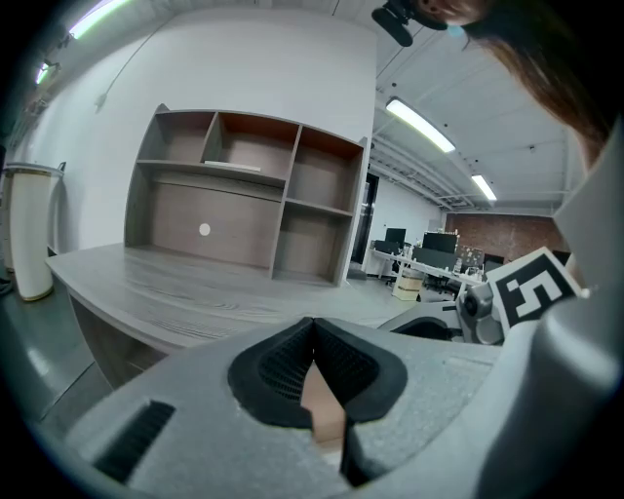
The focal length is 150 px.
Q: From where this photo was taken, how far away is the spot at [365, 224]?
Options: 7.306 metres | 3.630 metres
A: 3.630 metres
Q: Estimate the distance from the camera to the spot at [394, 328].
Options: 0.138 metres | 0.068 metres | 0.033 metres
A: 0.138 metres
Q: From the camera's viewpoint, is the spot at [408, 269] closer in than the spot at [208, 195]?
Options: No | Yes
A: No
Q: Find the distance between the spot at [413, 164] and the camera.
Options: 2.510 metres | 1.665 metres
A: 2.510 metres
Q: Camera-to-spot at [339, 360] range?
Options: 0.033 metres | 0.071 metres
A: 0.071 metres
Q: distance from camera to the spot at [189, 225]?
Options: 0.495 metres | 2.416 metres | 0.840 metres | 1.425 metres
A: 0.495 metres
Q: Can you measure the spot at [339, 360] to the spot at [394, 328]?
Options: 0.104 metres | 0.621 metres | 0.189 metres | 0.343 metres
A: 0.104 metres
